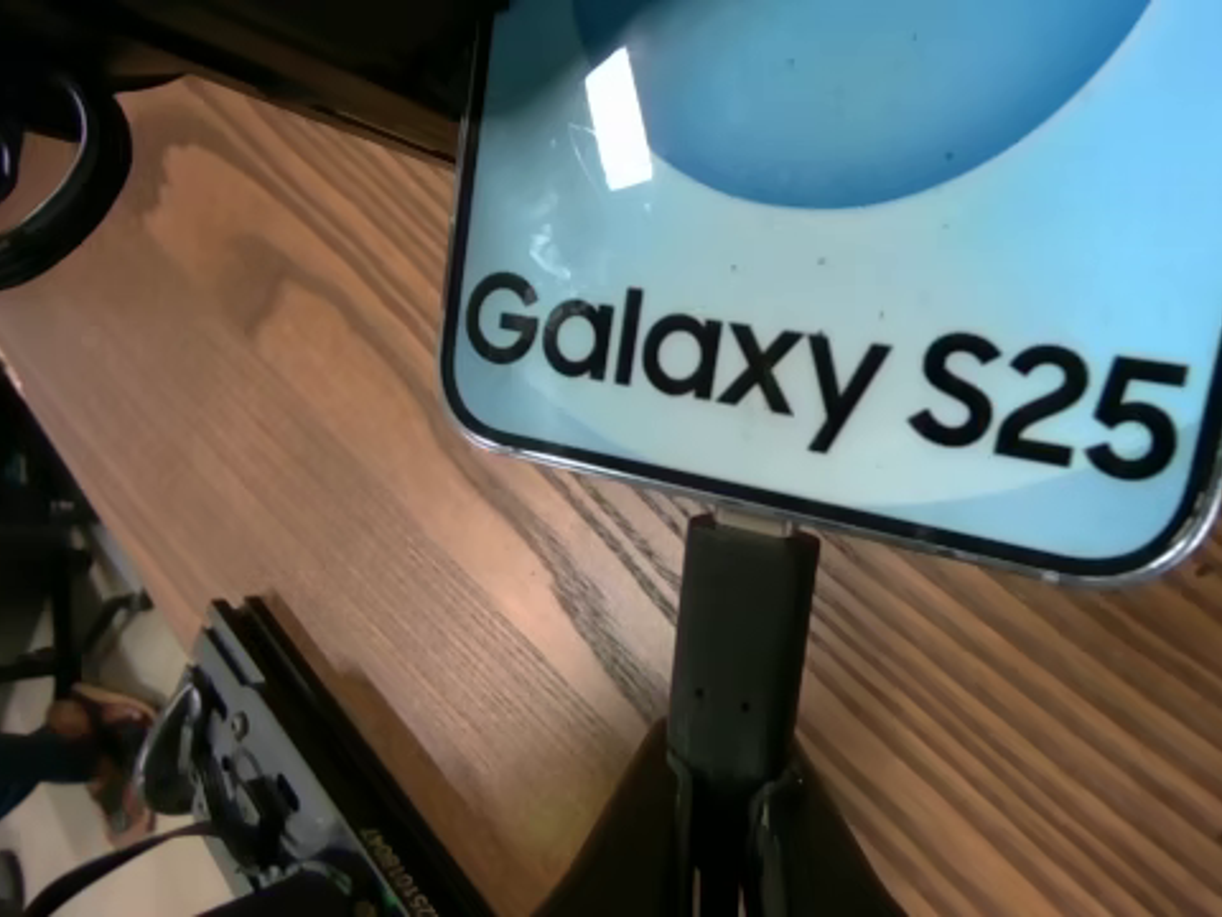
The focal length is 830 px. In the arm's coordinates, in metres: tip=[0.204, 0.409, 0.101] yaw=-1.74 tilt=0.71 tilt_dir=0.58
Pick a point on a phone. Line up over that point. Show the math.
Phone: pixel (866, 243)
Going straight down, the gripper lands at: (969, 637)
Offset right in the picture ≈ 0.026 m (as if seen from straight overhead; perspective puts the point's pixel left of the landing spot)
Offset up in the picture ≈ 0.050 m
Picture right, in the arm's axes = (cos(yaw), sin(yaw)) = (cos(-1.74), sin(-1.74)) = (-0.168, -0.986)
Picture up, in the arm's axes = (-sin(yaw), cos(yaw)) = (0.986, -0.168)
Move = offset right × picture right + offset up × picture up = 0.026 × (-0.168, -0.986) + 0.050 × (0.986, -0.168) = (0.045, -0.034) m
New position = tip + move = (0.204, 0.409) + (0.045, -0.034) = (0.249, 0.375) m
Length of the move = √(0.045² + (-0.034)²) = 0.056 m
Lined up to begin with (within 0.02 m)? 0.056 ≥ 0.02, so no
